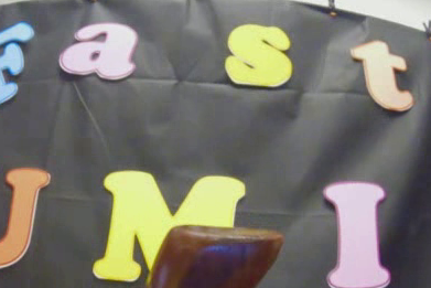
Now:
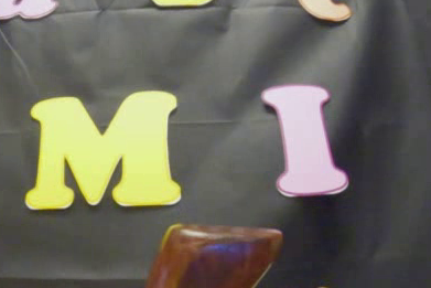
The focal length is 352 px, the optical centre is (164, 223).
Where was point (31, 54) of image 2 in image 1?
[107, 119]
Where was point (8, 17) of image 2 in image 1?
[84, 72]
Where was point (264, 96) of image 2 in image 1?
[326, 191]
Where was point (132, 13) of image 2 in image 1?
[208, 88]
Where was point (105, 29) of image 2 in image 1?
[181, 102]
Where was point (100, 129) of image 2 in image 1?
[171, 210]
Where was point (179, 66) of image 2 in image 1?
[249, 152]
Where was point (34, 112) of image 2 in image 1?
[108, 182]
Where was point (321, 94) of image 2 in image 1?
[378, 192]
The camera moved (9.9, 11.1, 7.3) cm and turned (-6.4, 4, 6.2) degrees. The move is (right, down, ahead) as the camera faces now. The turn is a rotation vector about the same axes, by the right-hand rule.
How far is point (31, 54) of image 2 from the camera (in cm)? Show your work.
Match in image 1: (107, 119)
Lens distortion: too large to triangulate
Estimated depth: about 78.5 cm
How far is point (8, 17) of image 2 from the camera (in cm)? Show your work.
Match in image 1: (84, 72)
Lens distortion: too large to triangulate
Estimated depth: about 76.6 cm
